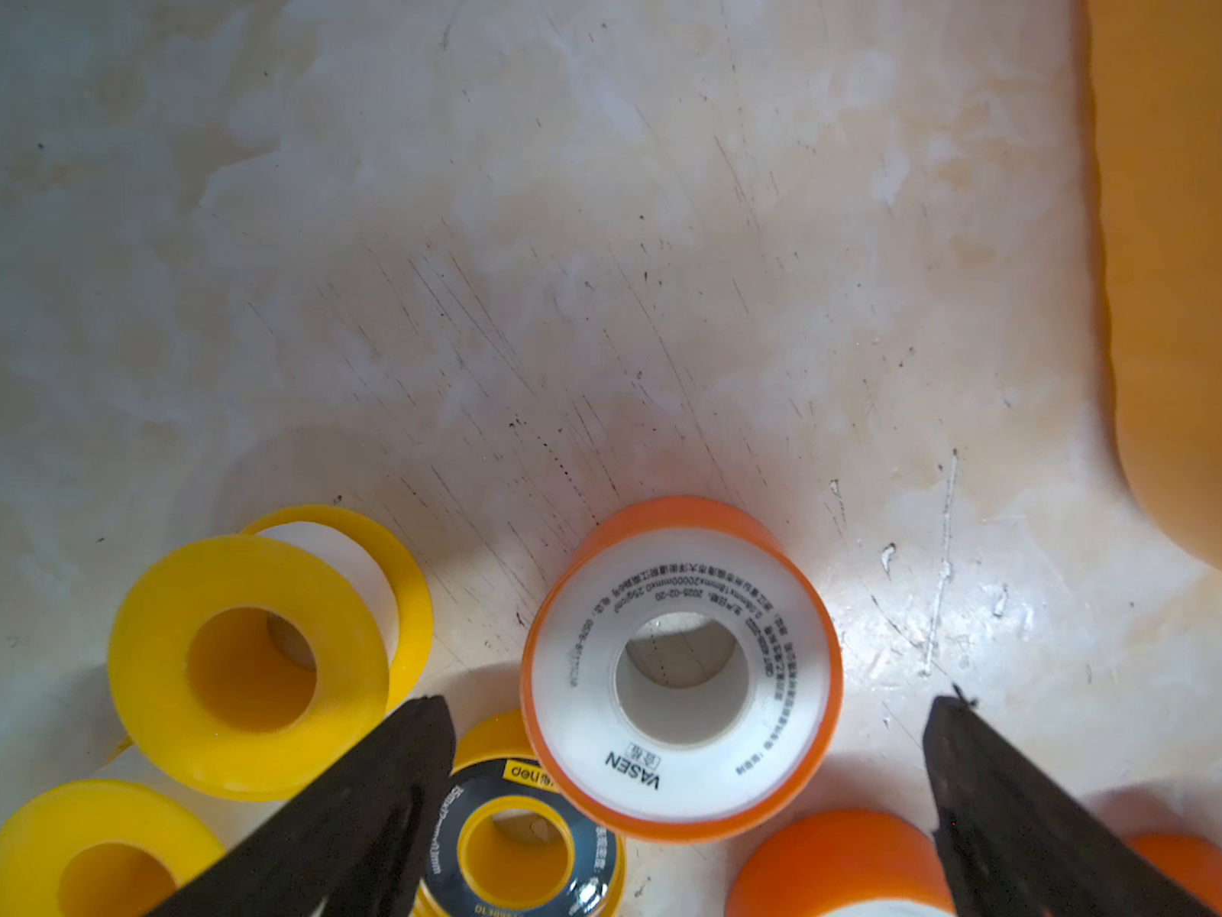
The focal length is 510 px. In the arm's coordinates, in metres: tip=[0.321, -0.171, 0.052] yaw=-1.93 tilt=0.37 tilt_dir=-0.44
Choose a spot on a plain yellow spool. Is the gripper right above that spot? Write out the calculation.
Plain yellow spool: at (239, 720)
Going straight down, the gripper lands at: (670, 630)
Error right in the image ≈ -0.095 m
Error up in the image ≈ -0.007 m
Image right, in the arm's axes = (cos(yaw), sin(yaw)) = (cos(-1.93), sin(-1.93)) = (-0.352, -0.936)
Image up, in the arm's axes = (-sin(yaw), cos(yaw)) = (0.936, -0.352)
Move = error right × image right + error up × image up = -0.095 × (-0.352, -0.936) + (-0.007) × (0.936, -0.352) = (0.027, 0.091) m
New position = tip + move = (0.321, -0.171) + (0.027, 0.091) = (0.348, -0.080) m
Length of the move = √(0.027² + 0.091²) = 0.095 m
Lined up (within 0.02 m)? 0.095 ≥ 0.02, so no
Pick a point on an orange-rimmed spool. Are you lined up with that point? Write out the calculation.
Orange-rimmed spool: at (677, 766)
Going straight down, the gripper lands at: (670, 630)
Error right in the image ≈ 0.001 m
Error up in the image ≈ -0.020 m
Image right, in the arm's axes = (cos(yaw), sin(yaw)) = (cos(-1.93), sin(-1.93)) = (-0.352, -0.936)
Image up, in the arm's axes = (-sin(yaw), cos(yaw)) = (0.936, -0.352)
Move = error right × image right + error up × image up = 0.001 × (-0.352, -0.936) + (-0.020) × (0.936, -0.352) = (-0.019, 0.006) m
New position = tip + move = (0.321, -0.171) + (-0.019, 0.006) = (0.302, -0.165) m
Length of the move = √((-0.019)² + 0.006²) = 0.01992 m
Lined up (within 0.02 m)? 0.01992 < 0.02, so yes
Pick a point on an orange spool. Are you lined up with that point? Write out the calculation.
Orange spool: at (850, 861)
Going straight down, the gripper lands at: (670, 630)
Error right in the image ≈ 0.044 m
Error up in the image ≈ -0.052 m
Image right, in the arm's axes = (cos(yaw), sin(yaw)) = (cos(-1.93), sin(-1.93)) = (-0.352, -0.936)
Image up, in the arm's axes = (-sin(yaw), cos(yaw)) = (0.936, -0.352)
Move = error right × image right + error up × image up = 0.044 × (-0.352, -0.936) + (-0.052) × (0.936, -0.352) = (-0.064, -0.023) m
New position = tip + move = (0.321, -0.171) + (-0.064, -0.023) = (0.257, -0.194) m
Length of the move = √((-0.064)² + (-0.023)²) = 0.068 m
Lined up (within 0.02 m)? 0.068 ≥ 0.02, so no
